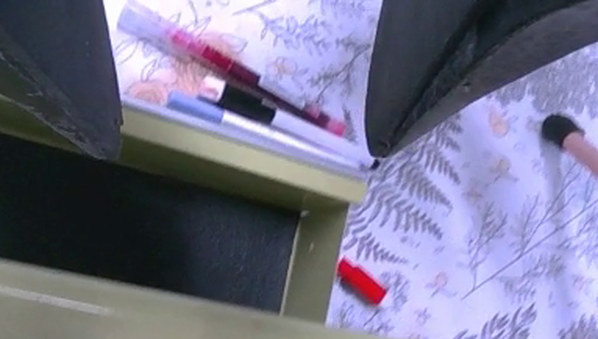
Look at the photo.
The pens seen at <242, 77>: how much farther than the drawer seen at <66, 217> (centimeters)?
5.6
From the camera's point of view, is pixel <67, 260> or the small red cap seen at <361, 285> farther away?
small red cap seen at <361, 285>
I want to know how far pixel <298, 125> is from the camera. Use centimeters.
39.1
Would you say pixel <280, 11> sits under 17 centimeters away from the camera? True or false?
False
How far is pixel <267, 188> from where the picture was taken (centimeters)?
33.4
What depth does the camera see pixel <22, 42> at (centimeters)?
8.2
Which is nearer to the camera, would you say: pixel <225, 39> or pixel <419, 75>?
pixel <419, 75>
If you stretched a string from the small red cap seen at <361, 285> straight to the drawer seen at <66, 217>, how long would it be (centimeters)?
17.0
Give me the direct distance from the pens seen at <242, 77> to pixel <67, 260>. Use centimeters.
13.9
